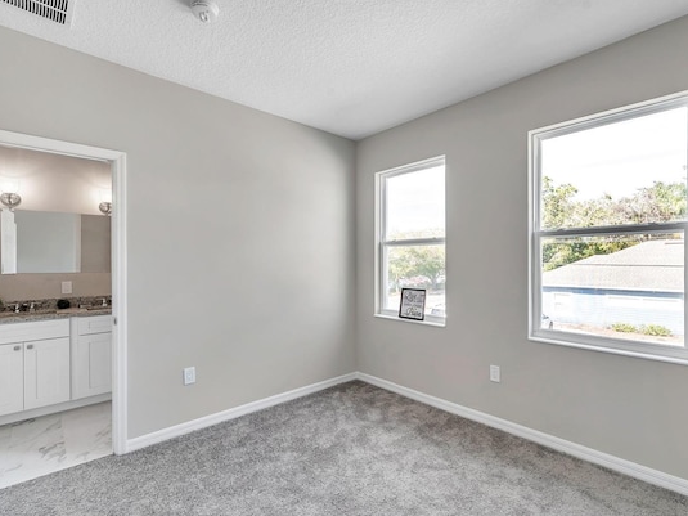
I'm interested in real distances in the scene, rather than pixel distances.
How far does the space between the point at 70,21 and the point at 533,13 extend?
2550mm

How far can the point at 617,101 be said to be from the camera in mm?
2251

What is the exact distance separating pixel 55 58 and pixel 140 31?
62cm

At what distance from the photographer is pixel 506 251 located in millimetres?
2801

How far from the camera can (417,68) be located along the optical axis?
8.46ft

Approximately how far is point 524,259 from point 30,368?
156 inches

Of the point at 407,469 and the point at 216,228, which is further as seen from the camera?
the point at 216,228

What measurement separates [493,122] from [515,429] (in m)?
2.32

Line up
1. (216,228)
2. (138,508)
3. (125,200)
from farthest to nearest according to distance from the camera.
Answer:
1. (216,228)
2. (125,200)
3. (138,508)

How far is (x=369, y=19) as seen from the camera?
2083 millimetres

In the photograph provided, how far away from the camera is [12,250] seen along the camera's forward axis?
3440 mm

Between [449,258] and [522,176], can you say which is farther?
[449,258]

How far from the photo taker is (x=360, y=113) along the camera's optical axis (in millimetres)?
3394

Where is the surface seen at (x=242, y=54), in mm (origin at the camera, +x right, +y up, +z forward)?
(-654, 1317, 2448)

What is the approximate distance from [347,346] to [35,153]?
11.5 feet

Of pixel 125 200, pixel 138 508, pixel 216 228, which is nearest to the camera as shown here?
pixel 138 508

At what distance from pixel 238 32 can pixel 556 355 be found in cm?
289

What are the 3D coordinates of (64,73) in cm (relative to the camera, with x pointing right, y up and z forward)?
(-175, 116, 241)

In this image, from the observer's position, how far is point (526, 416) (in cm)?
267

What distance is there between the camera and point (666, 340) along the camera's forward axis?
212 centimetres

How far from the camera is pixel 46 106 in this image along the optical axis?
7.74 ft

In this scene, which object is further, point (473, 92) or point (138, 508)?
point (473, 92)

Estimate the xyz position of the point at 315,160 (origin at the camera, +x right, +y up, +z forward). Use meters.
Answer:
(-0.28, 0.98, 3.76)
